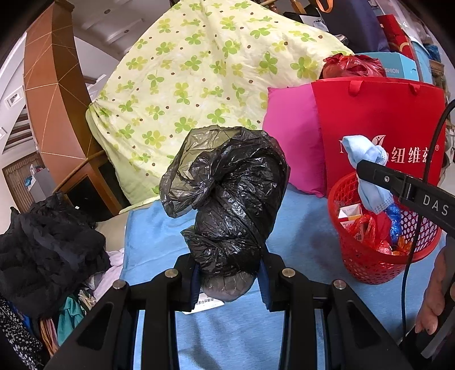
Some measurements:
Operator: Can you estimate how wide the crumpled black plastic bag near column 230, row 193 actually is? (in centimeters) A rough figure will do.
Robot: 7 cm
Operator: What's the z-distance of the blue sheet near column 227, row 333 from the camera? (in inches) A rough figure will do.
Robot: 10 in
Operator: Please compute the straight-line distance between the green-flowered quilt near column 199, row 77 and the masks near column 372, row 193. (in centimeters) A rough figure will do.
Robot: 103 cm
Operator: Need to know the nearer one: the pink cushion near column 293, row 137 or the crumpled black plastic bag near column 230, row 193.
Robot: the crumpled black plastic bag
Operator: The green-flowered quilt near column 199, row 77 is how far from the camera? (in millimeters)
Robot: 837 mm
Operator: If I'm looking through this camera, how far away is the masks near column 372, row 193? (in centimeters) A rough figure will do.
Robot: 12 cm
